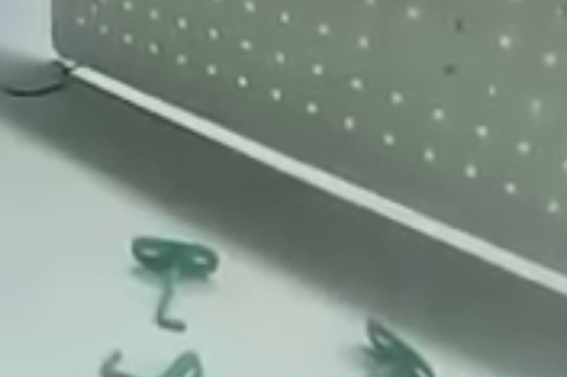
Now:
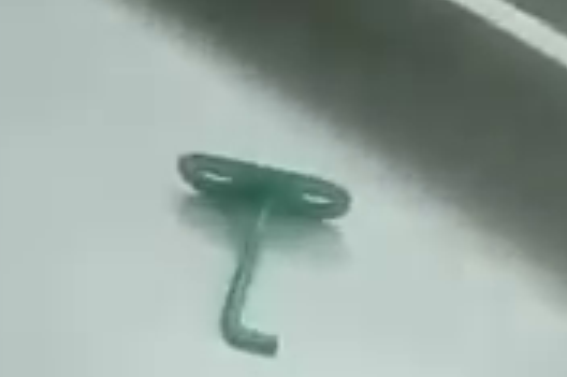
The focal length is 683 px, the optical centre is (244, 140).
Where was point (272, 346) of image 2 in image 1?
[183, 326]
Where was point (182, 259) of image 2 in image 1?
[131, 292]
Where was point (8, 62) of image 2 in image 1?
[23, 204]
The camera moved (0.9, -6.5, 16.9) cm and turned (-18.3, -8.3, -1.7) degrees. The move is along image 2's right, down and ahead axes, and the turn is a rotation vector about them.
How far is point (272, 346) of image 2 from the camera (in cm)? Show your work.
Same point in image 1: (183, 326)
Lens distortion: too large to triangulate
Depth by eye ≈ 15.6 cm
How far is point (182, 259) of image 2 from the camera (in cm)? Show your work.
Same point in image 1: (131, 292)
Lens distortion: small
Corrected for the turn = (131, 292) rotated by (18.3, 8.3, 1.7) degrees = (232, 68)
Shift in y = 68 - 259 = -191 px
Pixels from centre = 68 - 140 = -72 px
Depth = (focal length · move down - pixels from centre · move ahead) / shift = (683 · (-6.5) - (-72) · 16.9) / (-191) = (-4439.5 - (-1216.8)) / (-191) = -3222.7 / (-191) = 16.9 cm
